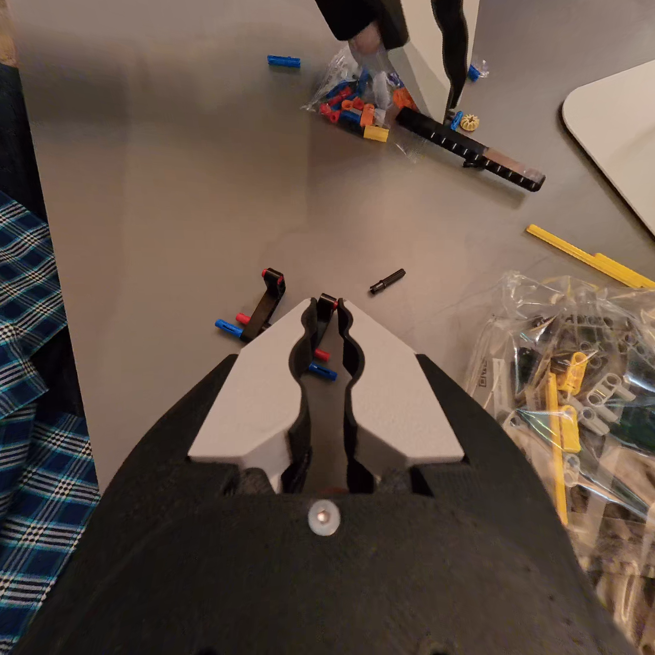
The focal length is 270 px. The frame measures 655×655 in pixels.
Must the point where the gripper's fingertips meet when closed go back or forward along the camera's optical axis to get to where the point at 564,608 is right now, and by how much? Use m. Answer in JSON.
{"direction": "back", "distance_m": 0.112}

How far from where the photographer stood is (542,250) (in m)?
0.173

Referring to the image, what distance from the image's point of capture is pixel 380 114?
191 millimetres

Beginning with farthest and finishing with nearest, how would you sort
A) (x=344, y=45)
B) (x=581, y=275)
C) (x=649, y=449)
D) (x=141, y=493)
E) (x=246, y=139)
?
(x=344, y=45)
(x=246, y=139)
(x=581, y=275)
(x=649, y=449)
(x=141, y=493)

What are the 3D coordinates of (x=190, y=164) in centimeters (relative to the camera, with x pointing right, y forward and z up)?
(-9.2, 18.4, 10.9)

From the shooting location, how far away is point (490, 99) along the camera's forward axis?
202 millimetres

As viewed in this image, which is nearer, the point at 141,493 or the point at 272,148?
the point at 141,493

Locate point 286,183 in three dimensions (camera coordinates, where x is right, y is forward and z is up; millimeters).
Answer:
(-27, 182, 95)

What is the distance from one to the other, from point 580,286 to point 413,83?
0.156m

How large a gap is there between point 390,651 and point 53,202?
260mm

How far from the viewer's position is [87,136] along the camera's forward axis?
18.8cm

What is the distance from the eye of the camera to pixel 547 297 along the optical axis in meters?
0.163

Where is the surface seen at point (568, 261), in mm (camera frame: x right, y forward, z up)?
(150, 171, 41)

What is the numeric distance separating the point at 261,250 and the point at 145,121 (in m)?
0.131

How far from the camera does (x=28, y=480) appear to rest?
142mm

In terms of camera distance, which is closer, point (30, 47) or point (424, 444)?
point (424, 444)

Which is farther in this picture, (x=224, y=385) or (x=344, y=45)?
(x=344, y=45)

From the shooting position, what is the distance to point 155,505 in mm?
54

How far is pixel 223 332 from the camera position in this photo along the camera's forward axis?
0.517ft

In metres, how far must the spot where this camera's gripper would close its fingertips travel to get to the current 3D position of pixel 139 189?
0.146

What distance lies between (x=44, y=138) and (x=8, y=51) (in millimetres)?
1636

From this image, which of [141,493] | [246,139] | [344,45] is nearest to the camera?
[141,493]

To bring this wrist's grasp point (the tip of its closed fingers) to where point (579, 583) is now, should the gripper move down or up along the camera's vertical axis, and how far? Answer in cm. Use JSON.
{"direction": "down", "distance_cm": 5.7}

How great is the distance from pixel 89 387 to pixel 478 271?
23.2 cm

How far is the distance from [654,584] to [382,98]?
307 mm

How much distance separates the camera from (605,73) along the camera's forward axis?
20.9cm

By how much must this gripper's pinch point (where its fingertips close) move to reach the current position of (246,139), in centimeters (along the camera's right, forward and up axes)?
(-5.7, 3.7, 11.5)
